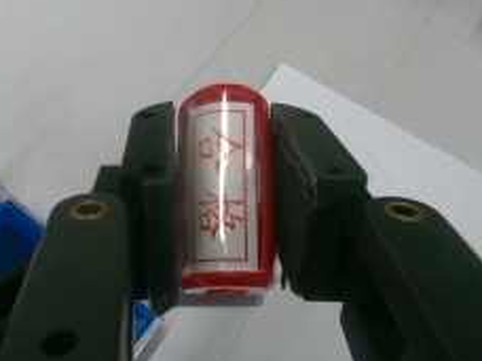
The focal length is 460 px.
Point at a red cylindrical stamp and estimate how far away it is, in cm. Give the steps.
Position in the image: (225, 201)
Edges: (220, 85), (229, 293)
Size in the image = sqrt((229 - 220)**2 + (293 - 85)**2) = 208 px
Physical size ~ 4.7 cm
Distance from the camera = focal length * physical size / size in the image = 460 * 4.7 / 208 = 10.4 cm
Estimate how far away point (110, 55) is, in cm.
25.5
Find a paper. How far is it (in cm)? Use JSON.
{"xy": [413, 169], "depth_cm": 23.7}
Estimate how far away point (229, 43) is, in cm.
26.7
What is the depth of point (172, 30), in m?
0.267
